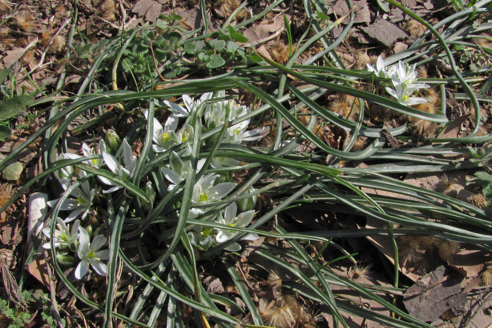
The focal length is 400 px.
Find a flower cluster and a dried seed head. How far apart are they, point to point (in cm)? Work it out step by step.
Flower cluster: pixel (174, 174), depth ~ 22.5 cm
Dried seed head: pixel (414, 247), depth ~ 25.8 cm
Difference across the image ~ 15.8 cm
Depth difference = 25.8 - 22.5 = 3.3 cm
Total distance = sqrt(difference across the image**2 + depth difference**2) = sqrt(15.8**2 + 3.3**2) = 16.1 cm
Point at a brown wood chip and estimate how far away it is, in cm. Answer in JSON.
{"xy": [384, 32], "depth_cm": 33.4}
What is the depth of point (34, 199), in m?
0.23
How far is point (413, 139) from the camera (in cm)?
28.4
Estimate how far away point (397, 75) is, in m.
0.29
